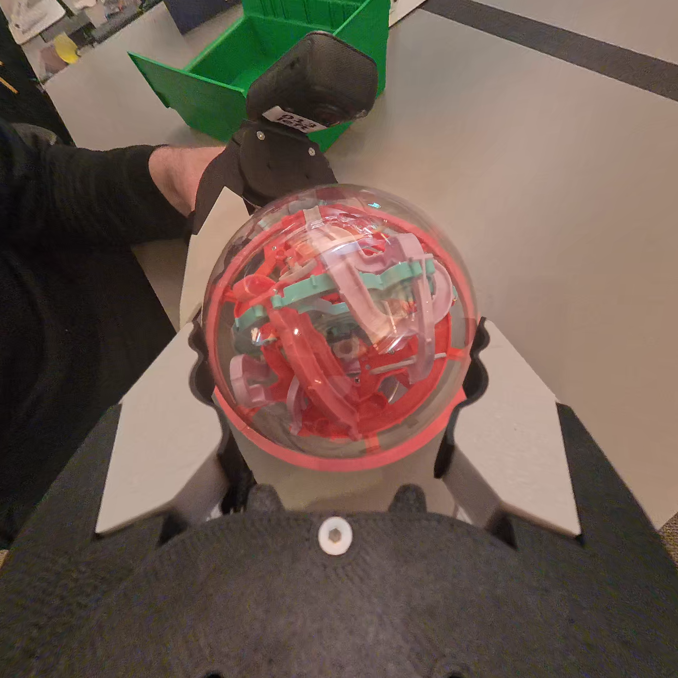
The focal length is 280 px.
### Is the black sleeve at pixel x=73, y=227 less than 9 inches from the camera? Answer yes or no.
no

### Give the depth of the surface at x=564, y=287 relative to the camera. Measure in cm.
25.4 centimeters

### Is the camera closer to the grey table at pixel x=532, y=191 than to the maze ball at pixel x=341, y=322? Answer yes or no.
no

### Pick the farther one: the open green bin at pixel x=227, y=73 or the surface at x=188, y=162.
the open green bin at pixel x=227, y=73

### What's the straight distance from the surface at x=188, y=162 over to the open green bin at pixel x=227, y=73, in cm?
36.5 centimeters

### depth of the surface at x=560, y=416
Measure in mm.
77 millimeters

